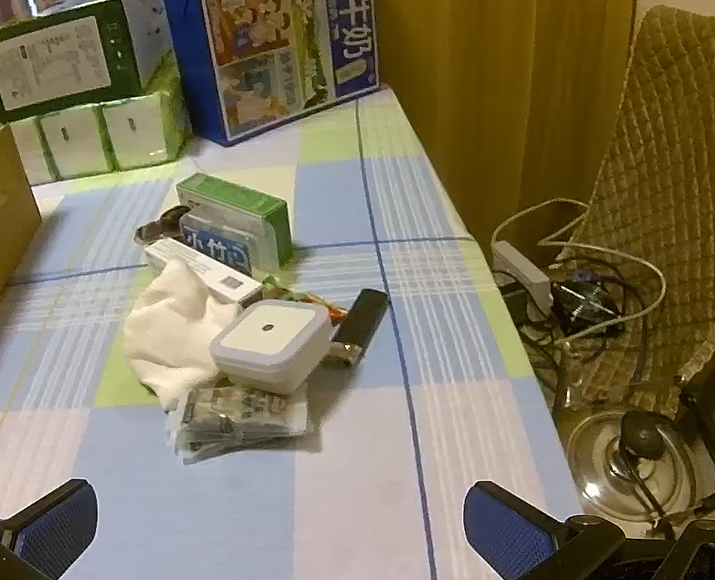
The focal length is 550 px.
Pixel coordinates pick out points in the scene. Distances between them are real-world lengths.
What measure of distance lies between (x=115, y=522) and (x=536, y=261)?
0.995 meters

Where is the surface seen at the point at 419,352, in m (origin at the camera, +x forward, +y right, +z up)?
(0.406, 0.045, -0.045)

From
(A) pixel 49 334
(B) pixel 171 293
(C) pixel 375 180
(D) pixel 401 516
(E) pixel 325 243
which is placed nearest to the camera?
(D) pixel 401 516

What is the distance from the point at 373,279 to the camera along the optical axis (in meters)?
0.478

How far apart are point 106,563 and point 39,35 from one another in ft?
1.938

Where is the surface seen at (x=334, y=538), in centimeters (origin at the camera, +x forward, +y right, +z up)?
(28.8, -1.0, -13.6)

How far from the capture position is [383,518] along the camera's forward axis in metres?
0.298

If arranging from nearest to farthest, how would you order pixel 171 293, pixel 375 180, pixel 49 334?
pixel 171 293 < pixel 49 334 < pixel 375 180

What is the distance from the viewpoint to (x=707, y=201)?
665mm

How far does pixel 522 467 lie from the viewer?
32.3cm

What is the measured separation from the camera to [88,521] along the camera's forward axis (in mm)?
99

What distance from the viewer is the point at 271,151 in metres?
0.677

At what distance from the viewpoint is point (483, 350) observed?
40.5 centimetres

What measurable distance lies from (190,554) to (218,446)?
0.074 m

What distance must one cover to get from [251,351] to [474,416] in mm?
151

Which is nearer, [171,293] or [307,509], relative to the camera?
[307,509]

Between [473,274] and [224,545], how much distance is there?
30.4 cm

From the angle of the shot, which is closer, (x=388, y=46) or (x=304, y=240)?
(x=304, y=240)

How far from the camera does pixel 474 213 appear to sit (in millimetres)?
1058

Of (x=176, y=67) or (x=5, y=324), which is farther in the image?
(x=176, y=67)

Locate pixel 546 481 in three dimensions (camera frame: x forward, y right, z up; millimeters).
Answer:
(314, 118, -112)

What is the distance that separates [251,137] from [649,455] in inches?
23.50

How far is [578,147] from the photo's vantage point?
100.4 centimetres
